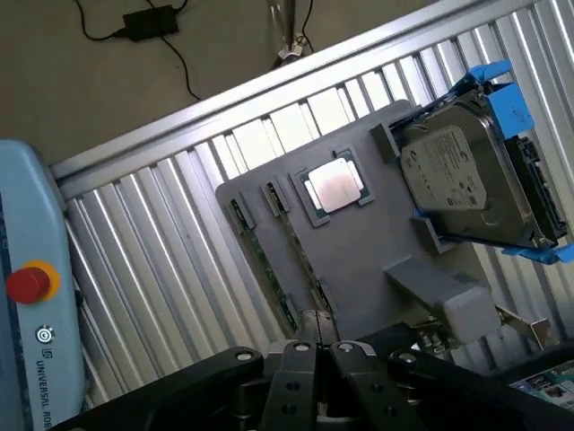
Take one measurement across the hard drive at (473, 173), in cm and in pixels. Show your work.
Actual size ≈ 10.0 cm
Endpoints: (440, 106), (510, 245)
Size in pixels = √((510 − 440)² + (245 − 106)²) = 156 px
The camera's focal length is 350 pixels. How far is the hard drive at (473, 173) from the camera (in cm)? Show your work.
Depth = focal length × actual size ÷ size in pixels = 350 × 10.0 ÷ 156 = 22.4 cm
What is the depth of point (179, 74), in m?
1.16
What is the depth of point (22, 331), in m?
0.31
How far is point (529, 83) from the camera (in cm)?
34.6
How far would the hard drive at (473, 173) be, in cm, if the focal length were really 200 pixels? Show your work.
Depth = focal length × actual size ÷ size in pixels = 200 × 10.0 ÷ 156 = 12.8 cm
